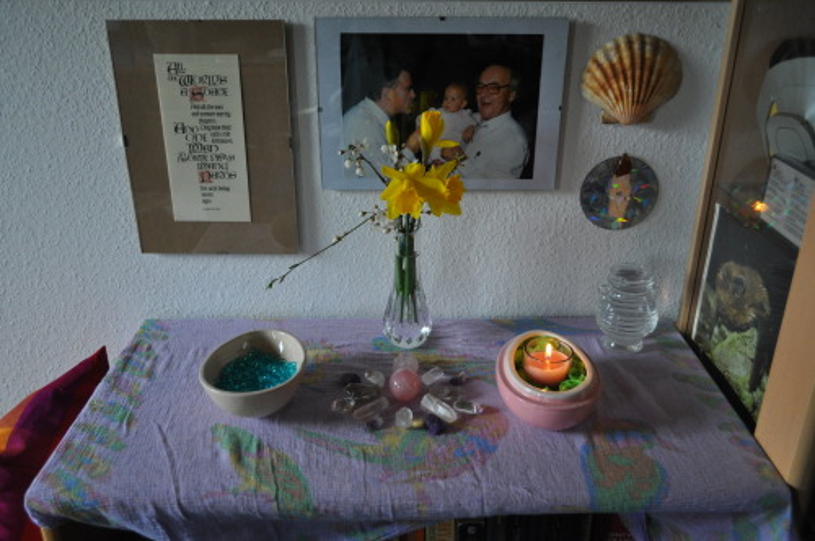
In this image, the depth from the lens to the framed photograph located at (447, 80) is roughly 122cm.
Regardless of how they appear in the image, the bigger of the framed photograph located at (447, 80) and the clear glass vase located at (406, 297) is the framed photograph.
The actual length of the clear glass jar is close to 11cm.
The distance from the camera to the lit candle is 113cm.
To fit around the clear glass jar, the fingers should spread 8cm.
